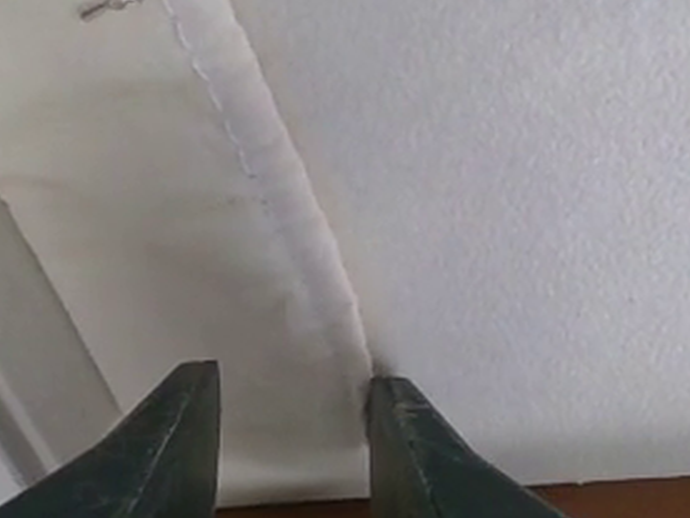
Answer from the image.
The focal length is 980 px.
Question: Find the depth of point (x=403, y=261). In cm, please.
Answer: About 13.4cm from the camera.

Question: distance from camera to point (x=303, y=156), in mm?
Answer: The camera is 130mm from point (x=303, y=156).

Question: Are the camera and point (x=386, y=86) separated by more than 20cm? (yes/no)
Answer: No

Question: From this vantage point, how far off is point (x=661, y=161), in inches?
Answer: 4.6in or so.

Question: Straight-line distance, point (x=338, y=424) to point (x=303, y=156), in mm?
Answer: Estimated: 43mm.

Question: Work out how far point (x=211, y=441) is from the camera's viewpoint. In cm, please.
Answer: Looks like 13.6cm.

